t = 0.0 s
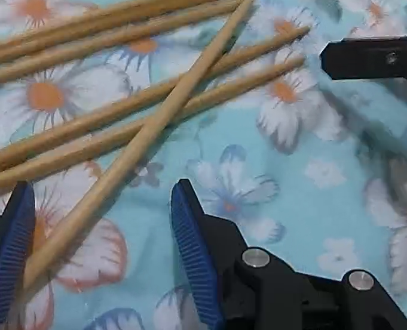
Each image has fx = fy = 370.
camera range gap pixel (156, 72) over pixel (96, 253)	51 millimeters
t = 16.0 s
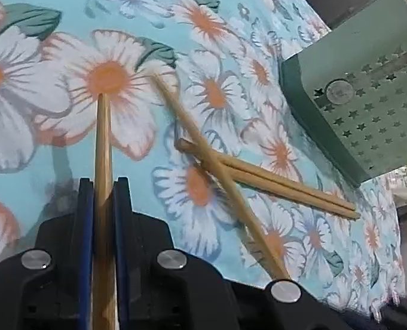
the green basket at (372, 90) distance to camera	293 millimeters
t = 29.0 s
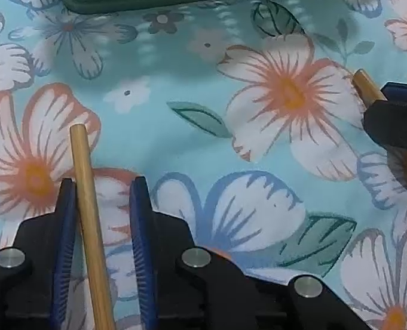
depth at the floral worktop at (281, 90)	144 millimeters
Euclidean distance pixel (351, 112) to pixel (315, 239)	55 millimeters
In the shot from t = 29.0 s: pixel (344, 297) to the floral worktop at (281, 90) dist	83 millimeters
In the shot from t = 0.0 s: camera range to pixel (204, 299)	85 millimeters
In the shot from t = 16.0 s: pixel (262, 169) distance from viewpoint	221 millimeters
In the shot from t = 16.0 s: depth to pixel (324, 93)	308 millimeters
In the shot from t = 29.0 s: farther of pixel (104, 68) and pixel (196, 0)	pixel (196, 0)
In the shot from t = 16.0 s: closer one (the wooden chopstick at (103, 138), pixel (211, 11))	the wooden chopstick at (103, 138)
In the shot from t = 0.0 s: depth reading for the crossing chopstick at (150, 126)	144 millimeters
